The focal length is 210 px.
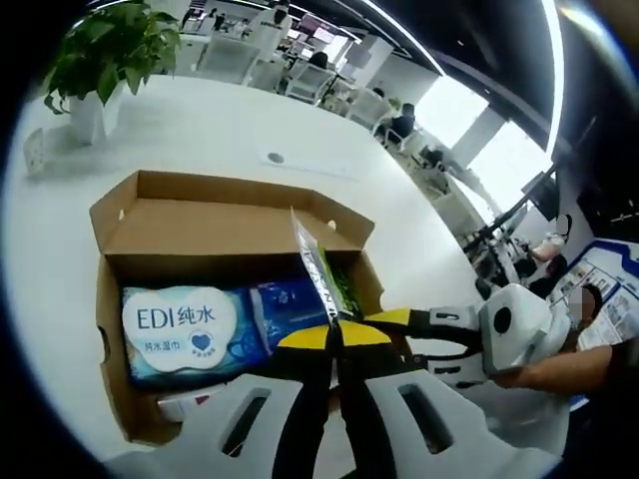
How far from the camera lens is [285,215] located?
0.333 meters

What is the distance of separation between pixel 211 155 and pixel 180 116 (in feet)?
0.672

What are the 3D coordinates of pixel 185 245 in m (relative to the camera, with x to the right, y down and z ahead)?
(-0.127, 0.012, 0.157)

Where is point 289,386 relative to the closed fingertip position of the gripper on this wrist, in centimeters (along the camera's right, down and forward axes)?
(-1.0, -0.1, -7.0)

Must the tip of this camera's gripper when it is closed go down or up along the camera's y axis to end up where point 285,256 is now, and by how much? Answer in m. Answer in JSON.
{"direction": "up", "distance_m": 0.025}

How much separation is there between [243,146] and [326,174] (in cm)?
22.3

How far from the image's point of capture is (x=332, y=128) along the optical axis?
0.826 m

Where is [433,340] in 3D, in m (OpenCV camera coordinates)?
(0.215, 0.222, 0.353)

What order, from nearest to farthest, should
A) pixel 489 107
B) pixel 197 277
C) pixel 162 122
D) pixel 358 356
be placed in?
1. pixel 358 356
2. pixel 197 277
3. pixel 162 122
4. pixel 489 107

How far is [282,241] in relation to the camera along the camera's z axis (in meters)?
0.226

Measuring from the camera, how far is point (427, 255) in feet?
1.792

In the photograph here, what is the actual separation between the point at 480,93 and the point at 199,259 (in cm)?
594.1

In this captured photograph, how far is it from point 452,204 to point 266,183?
2.338m

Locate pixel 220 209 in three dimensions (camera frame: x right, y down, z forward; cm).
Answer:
(-15.3, -3.3, 27.2)

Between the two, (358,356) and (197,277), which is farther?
(197,277)

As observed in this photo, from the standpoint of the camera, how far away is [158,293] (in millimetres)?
137

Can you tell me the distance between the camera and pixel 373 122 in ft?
8.635

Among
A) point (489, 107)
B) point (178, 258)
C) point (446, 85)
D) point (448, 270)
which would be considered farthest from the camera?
point (446, 85)

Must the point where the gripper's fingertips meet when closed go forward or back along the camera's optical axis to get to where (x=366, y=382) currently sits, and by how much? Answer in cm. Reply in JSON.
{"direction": "back", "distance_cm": 6.9}

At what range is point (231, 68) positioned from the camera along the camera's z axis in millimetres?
1172

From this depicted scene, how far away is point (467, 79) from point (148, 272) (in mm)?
6161

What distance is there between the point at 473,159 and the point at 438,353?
5.025m

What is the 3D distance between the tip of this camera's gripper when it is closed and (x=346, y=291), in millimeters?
135

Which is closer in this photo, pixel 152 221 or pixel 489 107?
pixel 152 221

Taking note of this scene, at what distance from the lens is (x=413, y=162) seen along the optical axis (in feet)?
14.020

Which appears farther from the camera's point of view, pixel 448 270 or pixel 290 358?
pixel 448 270

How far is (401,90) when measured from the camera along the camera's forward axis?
462.2cm
